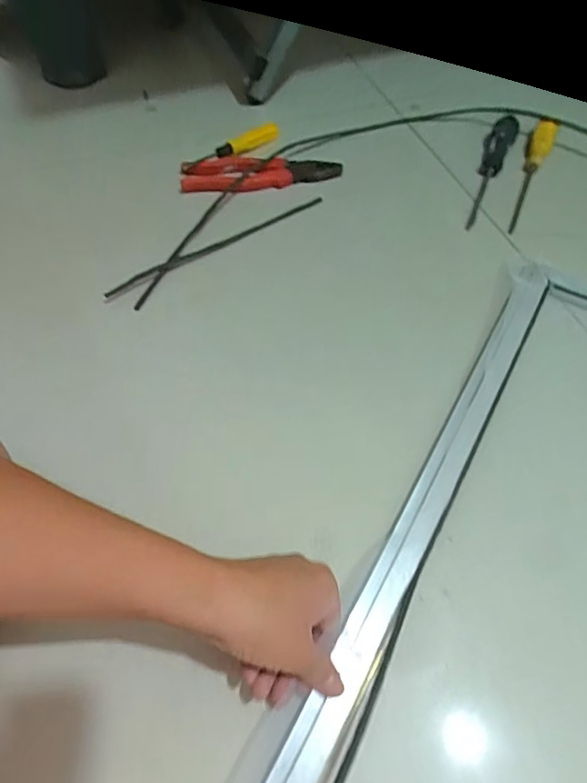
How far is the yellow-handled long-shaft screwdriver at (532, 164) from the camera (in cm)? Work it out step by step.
Edge pixels: (547, 119), (509, 234)
Actual span parallel to the image plane ≈ 14.8 cm
Span in pixels = sqrt((547 - 509)^2 + (234 - 119)^2) = 121 px
Focal length ≈ 520 px
Depth = focal length * actual span / span in pixels = 520 * 14.8 / 121 = 63.6 cm
